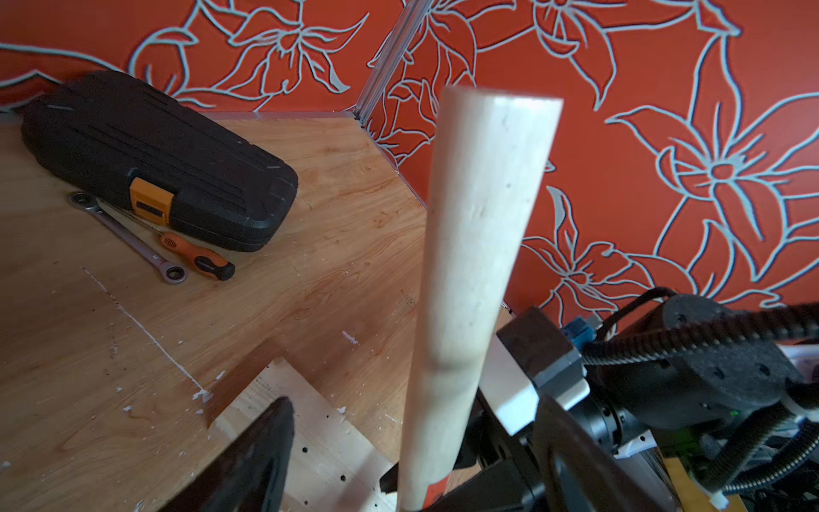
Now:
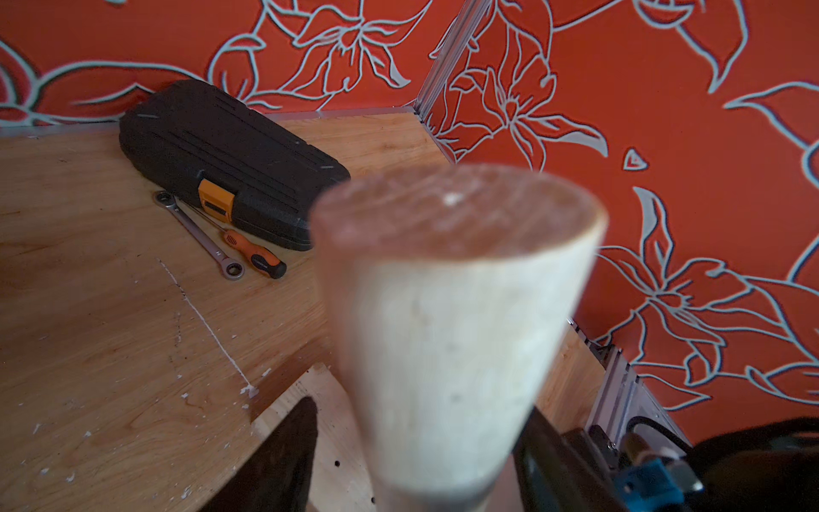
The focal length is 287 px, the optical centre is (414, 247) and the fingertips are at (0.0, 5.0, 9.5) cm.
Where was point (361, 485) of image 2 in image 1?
[330, 466]
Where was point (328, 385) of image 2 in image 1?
[290, 377]
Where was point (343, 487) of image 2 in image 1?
[312, 471]
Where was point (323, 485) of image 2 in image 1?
[292, 472]
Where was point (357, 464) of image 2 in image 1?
[324, 447]
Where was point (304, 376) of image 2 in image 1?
[263, 372]
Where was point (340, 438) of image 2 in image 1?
[306, 426]
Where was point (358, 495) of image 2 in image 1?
[328, 475]
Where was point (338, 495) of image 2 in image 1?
[308, 478]
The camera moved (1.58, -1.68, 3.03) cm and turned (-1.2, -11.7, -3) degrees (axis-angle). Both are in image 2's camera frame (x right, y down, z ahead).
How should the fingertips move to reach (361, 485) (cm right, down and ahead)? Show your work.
Same point in image 1: (330, 466)
Lens distortion: small
Corrected for the turn = (330, 466) rotated by (1.2, 11.7, 3) degrees = (381, 445)
Parallax in y = 445 - 485 = -40 px
Pixels from centre = 445 - 247 = 198 px
Depth = (focal length * move down - pixels from centre * move ahead) / parallax = (287 * (-1.68) - 198 * 3.03) / (-40) = (-482.16 - 599.94) / (-40) = -1082.1 / (-40) = 27.1 cm
Right of the camera ~ -4.9 cm
Down from the camera ~ 21.1 cm
Offset = (right, down, depth) - fingertips = (-4.9, 21.1, 27.1) - (0.0, 5.0, 9.5) = (-4.9, 16.1, 17.6) cm
Between the fingers? no
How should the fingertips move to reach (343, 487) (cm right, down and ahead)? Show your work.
Same point in image 1: (312, 471)
Lens distortion: small
Corrected for the turn = (312, 471) rotated by (1.2, 11.7, 3) degrees = (365, 446)
Parallax in y = 446 - 487 = -41 px
Pixels from centre = 446 - 247 = 199 px
Depth = (focal length * move down - pixels from centre * move ahead) / parallax = (287 * (-1.68) - 199 * 3.03) / (-41) = (-482.16 - 602.97) / (-41) = -1085.13 / (-41) = 26.5 cm
Right of the camera ~ -6.5 cm
Down from the camera ~ 20.8 cm
Offset = (right, down, depth) - fingertips = (-6.5, 20.8, 26.5) - (0.0, 5.0, 9.5) = (-6.5, 15.8, 17.0) cm
Between the fingers? no
